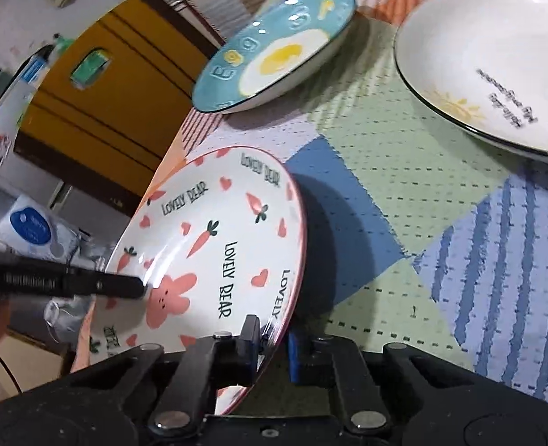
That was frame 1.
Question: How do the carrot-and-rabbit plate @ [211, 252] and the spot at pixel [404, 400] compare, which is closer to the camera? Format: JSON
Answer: {"result": "spot at pixel [404, 400]"}

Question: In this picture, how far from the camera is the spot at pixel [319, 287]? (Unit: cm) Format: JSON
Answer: {"result_cm": 17.1}

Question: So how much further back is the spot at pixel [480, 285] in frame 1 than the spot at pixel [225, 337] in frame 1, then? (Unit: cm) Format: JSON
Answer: {"result_cm": 2.4}

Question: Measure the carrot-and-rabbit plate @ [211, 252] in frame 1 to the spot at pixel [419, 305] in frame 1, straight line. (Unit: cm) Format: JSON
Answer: {"result_cm": 12.9}

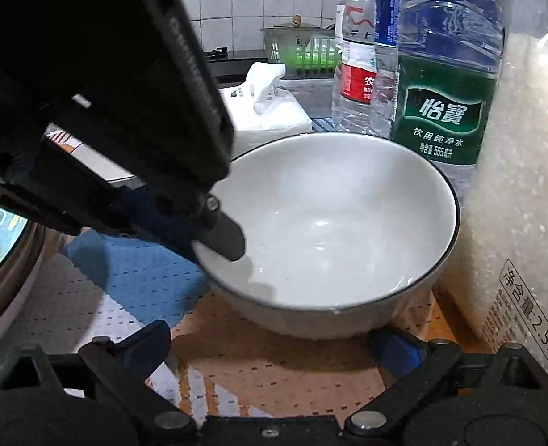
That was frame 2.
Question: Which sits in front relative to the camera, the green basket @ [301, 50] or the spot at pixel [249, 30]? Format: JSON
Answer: {"result": "green basket @ [301, 50]"}

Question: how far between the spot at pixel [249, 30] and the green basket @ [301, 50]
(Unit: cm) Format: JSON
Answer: {"result_cm": 127.7}

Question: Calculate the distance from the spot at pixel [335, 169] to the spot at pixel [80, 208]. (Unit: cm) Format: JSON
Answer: {"result_cm": 12.7}

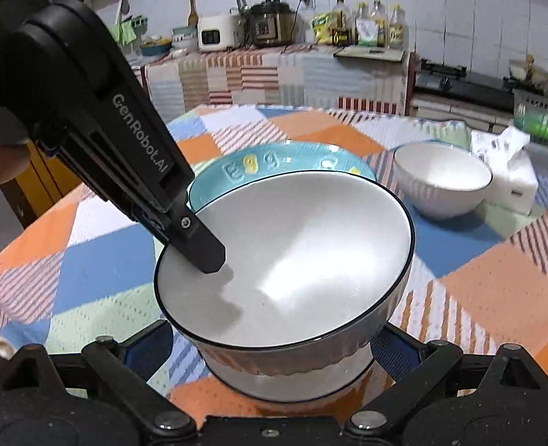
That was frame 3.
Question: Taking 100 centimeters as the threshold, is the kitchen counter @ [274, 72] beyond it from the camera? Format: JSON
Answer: {"result": true}

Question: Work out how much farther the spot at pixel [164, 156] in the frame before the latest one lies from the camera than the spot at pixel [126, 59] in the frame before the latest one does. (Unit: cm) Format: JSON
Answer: {"result_cm": 2.6}

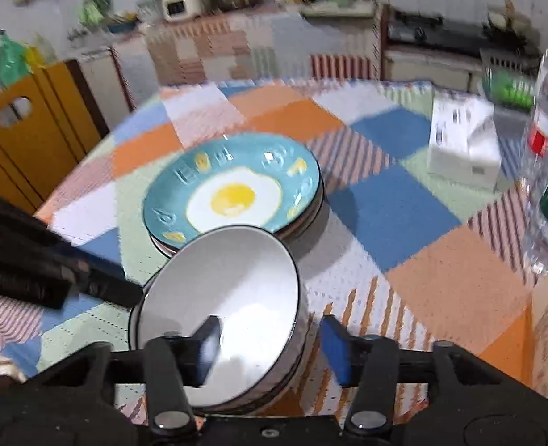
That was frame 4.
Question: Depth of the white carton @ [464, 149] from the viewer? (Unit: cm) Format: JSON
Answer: {"result_cm": 34.0}

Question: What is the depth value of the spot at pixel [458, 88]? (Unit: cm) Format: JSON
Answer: {"result_cm": 110.8}

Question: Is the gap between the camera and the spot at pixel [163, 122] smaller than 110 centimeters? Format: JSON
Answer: {"result": true}

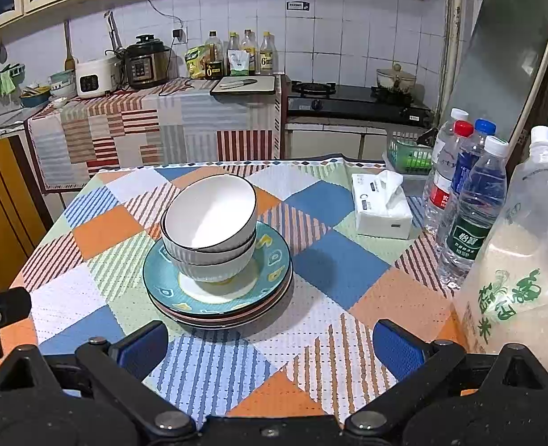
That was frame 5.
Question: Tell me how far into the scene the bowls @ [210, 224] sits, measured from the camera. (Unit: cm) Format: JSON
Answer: {"result_cm": 42.1}

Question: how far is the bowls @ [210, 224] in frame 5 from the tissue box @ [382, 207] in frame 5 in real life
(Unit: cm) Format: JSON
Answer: {"result_cm": 27.9}

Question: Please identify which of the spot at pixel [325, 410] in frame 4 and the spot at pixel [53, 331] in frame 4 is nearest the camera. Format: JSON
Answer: {"result": "spot at pixel [325, 410] in frame 4"}

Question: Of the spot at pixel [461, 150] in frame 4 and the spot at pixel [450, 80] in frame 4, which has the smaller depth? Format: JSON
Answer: {"result": "spot at pixel [461, 150] in frame 4"}

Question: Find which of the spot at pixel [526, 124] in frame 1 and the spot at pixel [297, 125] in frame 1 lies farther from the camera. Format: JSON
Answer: {"result": "spot at pixel [297, 125] in frame 1"}

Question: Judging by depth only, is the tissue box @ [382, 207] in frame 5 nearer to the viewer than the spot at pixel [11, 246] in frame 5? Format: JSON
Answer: {"result": true}

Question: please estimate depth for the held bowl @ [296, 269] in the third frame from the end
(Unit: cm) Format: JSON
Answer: {"result_cm": 16.4}

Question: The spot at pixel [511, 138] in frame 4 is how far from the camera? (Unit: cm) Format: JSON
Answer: {"result_cm": 41.2}

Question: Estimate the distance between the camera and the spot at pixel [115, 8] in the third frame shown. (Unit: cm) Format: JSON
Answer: {"result_cm": 181.1}

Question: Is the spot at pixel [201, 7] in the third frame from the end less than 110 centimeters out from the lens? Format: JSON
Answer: {"result": false}

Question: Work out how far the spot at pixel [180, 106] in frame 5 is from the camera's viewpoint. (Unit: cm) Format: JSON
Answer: {"result_cm": 136.2}

